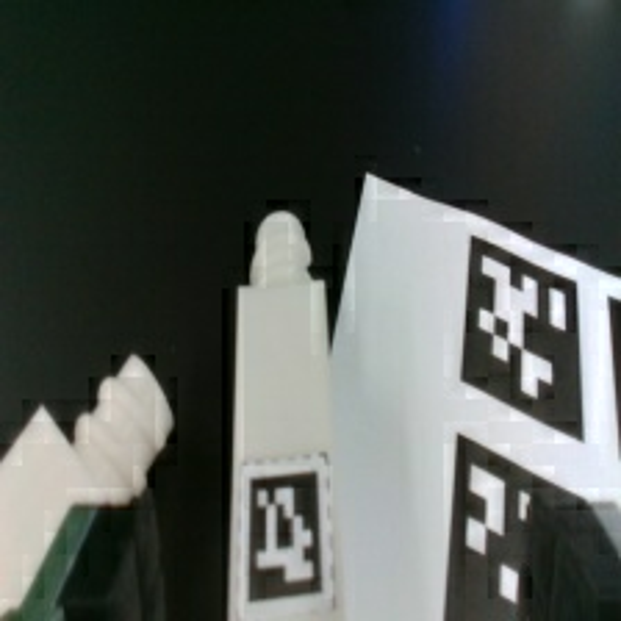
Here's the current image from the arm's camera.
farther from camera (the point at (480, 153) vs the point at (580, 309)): the point at (480, 153)
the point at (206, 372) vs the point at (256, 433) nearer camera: the point at (256, 433)
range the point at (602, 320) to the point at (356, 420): 11.4cm
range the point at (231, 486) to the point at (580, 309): 15.5cm
